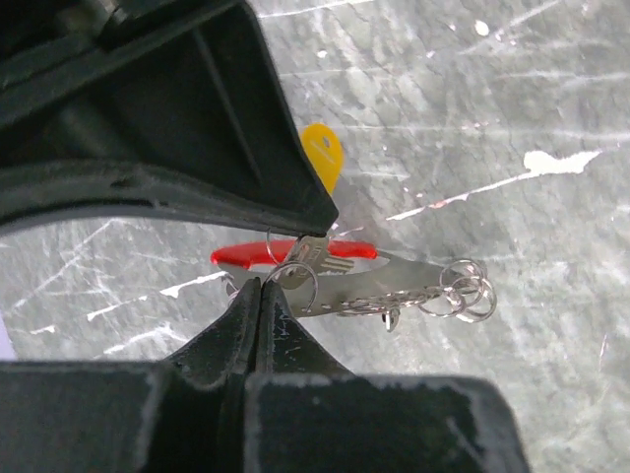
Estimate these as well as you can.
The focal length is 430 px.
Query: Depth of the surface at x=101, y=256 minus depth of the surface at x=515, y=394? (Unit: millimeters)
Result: 133
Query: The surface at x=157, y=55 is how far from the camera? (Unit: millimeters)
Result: 102
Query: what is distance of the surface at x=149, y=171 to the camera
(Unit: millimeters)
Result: 96
